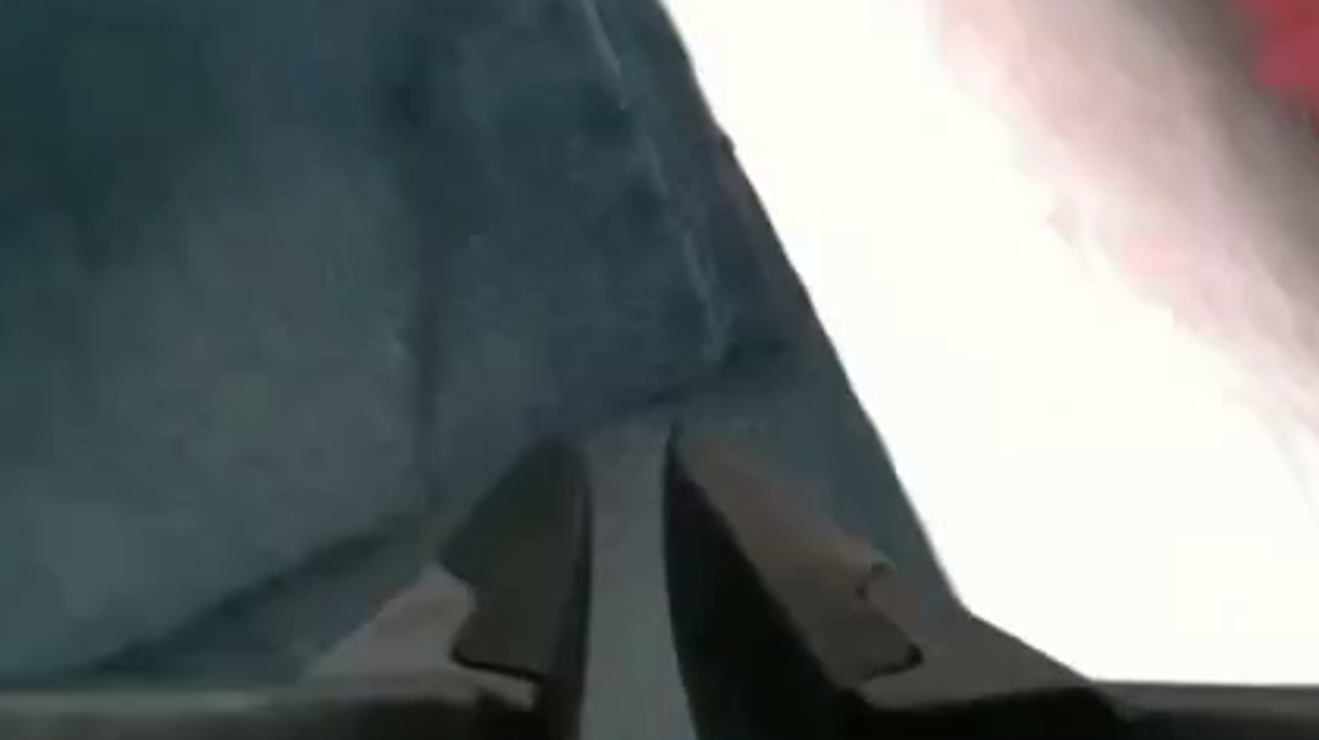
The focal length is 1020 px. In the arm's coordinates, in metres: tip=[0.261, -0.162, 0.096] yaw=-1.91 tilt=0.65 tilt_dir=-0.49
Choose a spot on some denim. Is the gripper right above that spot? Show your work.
Denim: pixel (133, 224)
Where the gripper would land: (527, 524)
Error right in the picture ≈ -0.076 m
Error up in the picture ≈ 0.053 m
Picture right, in the arm's axes = (cos(yaw), sin(yaw)) = (cos(-1.91), sin(-1.91)) = (-0.333, -0.943)
Picture up, in the arm's axes = (-sin(yaw), cos(yaw)) = (0.943, -0.333)
Move = error right × picture right + error up × picture up = -0.076 × (-0.333, -0.943) + 0.053 × (0.943, -0.333) = (0.075, 0.054) m
Goal = tip + move = (0.261, -0.162) + (0.075, 0.054) = (0.336, -0.108) m
Distance to move = √(0.075² + 0.054²) = 0.092 m
Lined up (within 0.02 m)? 0.092 ≥ 0.02, so no
